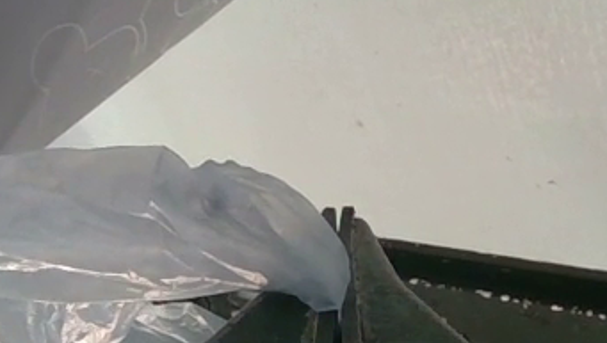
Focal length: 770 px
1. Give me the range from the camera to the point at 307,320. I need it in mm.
93 mm
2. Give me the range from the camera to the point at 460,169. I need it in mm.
421 mm
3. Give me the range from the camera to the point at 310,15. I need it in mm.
425 mm
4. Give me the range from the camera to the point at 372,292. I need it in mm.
102 mm
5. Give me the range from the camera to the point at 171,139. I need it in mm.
591 mm
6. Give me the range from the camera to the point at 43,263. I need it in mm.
131 mm
